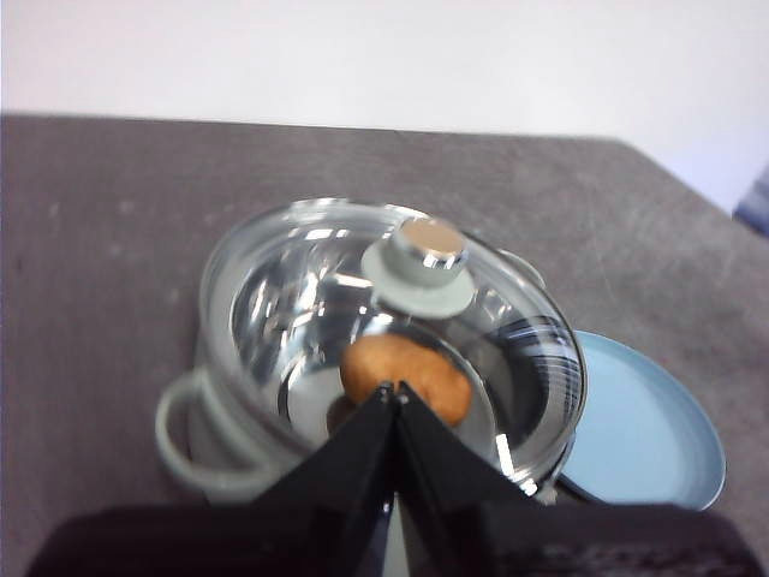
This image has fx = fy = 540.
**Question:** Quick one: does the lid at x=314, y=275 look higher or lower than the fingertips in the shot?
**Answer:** In the shot, the lid at x=314, y=275 appears higher than the fingertips.

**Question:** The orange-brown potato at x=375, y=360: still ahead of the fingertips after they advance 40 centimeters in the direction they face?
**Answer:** No.

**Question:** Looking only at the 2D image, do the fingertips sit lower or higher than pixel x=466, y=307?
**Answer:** In the 2D image, the fingertips appear lower than pixel x=466, y=307.

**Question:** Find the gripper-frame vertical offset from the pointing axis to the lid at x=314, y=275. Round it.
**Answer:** You'd move 6 centimeters down.

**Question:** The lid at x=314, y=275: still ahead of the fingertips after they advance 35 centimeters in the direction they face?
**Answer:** No.

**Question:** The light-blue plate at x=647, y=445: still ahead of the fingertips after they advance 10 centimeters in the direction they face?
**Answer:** Yes.

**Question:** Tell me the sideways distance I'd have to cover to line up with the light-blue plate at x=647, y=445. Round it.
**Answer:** Right 23 centimeters.

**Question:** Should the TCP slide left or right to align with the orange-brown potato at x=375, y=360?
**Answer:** Left.

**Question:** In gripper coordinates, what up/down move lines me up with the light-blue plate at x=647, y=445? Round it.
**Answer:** The gripper should go 24 centimeters down.

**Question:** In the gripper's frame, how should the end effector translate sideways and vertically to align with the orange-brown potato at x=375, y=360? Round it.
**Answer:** Left 1 centimeter; down 10 centimeters.

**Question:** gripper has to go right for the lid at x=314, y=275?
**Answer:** No.

